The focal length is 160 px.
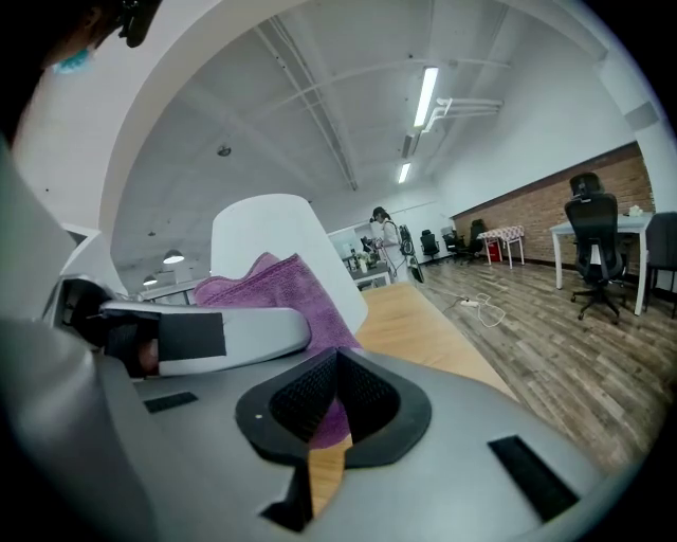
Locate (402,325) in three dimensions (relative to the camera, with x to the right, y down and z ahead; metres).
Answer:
(0.234, 0.202, 0.533)

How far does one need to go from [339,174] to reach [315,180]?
76.5 centimetres

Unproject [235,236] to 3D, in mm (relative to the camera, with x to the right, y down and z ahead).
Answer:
(-106, -34, 147)

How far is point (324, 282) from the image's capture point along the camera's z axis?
0.563 feet

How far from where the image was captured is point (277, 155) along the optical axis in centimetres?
298.7

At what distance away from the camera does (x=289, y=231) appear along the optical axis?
164mm

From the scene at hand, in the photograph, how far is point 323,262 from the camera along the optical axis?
18.0 cm

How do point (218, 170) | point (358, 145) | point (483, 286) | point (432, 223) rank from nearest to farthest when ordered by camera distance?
point (483, 286) < point (218, 170) < point (358, 145) < point (432, 223)

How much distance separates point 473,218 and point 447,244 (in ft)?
4.332

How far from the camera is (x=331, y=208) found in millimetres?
6215

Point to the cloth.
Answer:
[277,284]

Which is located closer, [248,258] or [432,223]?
[248,258]

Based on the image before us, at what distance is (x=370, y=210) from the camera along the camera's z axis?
5.933m

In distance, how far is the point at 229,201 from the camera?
4.113 m

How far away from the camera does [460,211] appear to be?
4189 mm

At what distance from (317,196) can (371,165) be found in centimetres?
244.3

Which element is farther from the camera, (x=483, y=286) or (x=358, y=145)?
(x=358, y=145)

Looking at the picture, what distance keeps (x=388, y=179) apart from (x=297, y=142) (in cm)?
399.6
